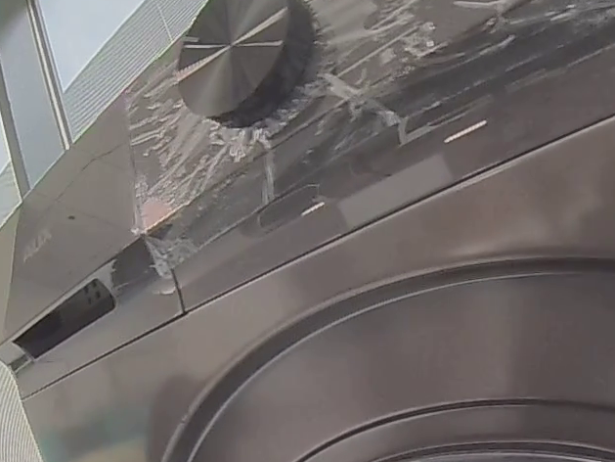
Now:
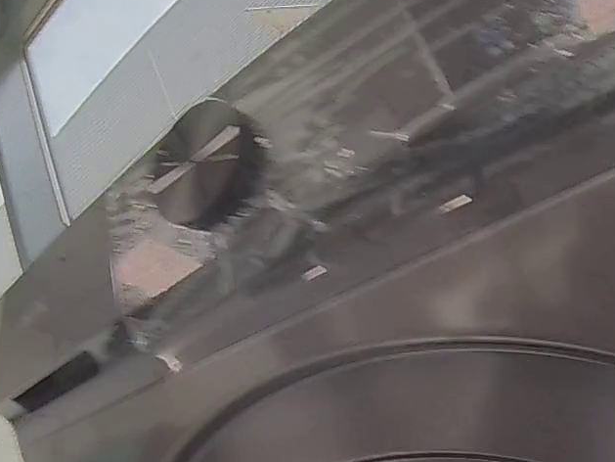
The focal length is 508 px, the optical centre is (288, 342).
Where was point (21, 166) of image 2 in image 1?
[29, 121]
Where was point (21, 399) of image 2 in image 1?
[24, 340]
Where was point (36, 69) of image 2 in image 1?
[44, 17]
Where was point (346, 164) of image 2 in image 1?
[426, 40]
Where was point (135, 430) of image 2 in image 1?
[151, 373]
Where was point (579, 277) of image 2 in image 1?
out of view
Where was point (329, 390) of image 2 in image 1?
[391, 320]
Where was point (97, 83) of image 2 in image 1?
[108, 29]
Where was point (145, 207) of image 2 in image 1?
[170, 108]
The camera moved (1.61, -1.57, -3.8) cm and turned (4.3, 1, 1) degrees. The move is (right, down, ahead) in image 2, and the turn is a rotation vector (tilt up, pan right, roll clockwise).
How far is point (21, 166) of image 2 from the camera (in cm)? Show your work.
Match in image 1: (29, 121)
Lens distortion: too large to triangulate
Depth by eye: about 131.1 cm
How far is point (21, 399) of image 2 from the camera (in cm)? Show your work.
Match in image 1: (24, 340)
Lens distortion: too large to triangulate
Depth by eye: about 35.5 cm
